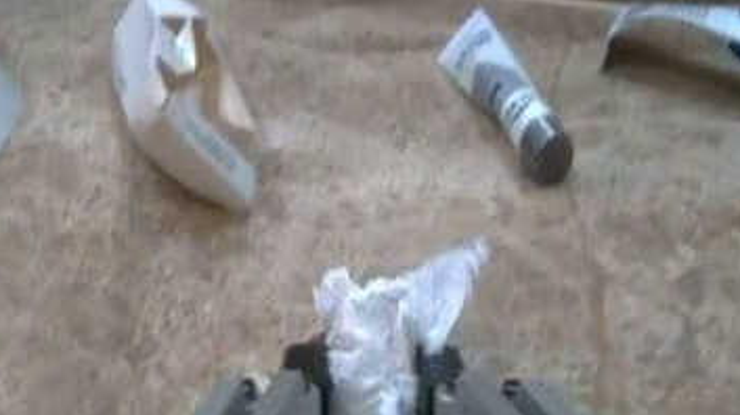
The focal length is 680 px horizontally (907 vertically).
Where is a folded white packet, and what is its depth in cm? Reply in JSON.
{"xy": [179, 89], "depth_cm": 29.1}
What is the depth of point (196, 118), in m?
0.29
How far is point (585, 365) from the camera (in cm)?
23.3
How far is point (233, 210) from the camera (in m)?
0.30
